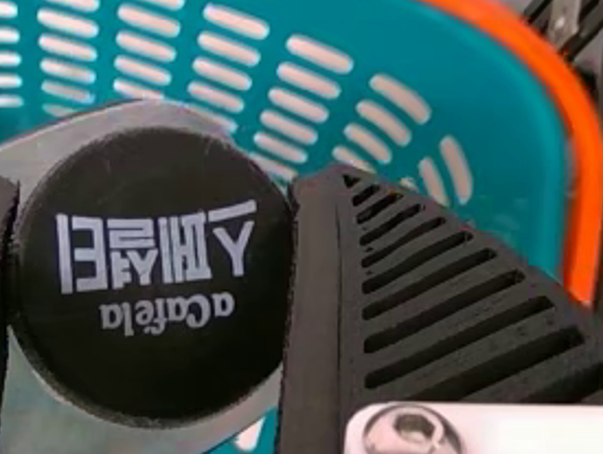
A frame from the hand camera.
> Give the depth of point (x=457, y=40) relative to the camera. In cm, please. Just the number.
28.6
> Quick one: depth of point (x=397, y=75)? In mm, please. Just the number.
315
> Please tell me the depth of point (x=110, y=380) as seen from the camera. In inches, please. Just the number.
4.4
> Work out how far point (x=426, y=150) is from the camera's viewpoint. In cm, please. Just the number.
32.9
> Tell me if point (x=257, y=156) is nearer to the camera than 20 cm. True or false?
false
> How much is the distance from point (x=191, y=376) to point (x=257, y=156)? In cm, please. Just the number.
28.9
